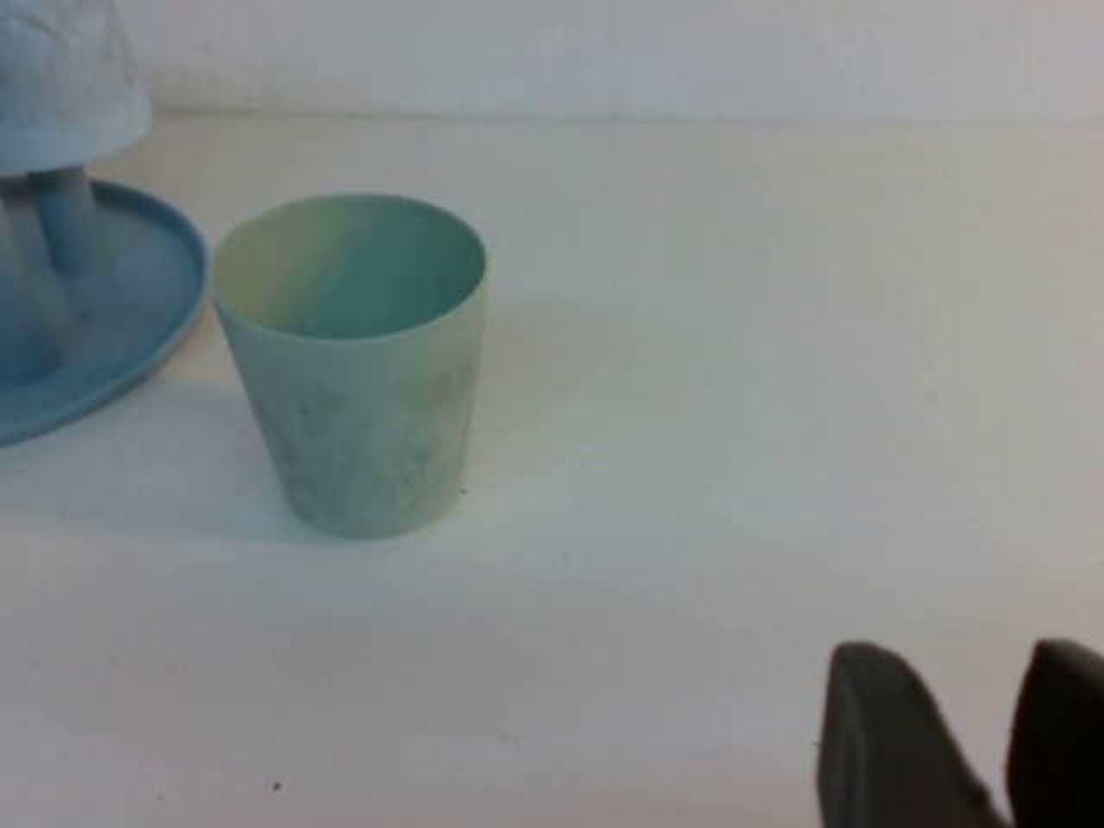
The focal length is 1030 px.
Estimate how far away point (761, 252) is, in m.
0.47
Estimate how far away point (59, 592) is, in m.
0.31
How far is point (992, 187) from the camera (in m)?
0.52
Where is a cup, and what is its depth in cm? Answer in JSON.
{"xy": [357, 363], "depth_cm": 27.2}
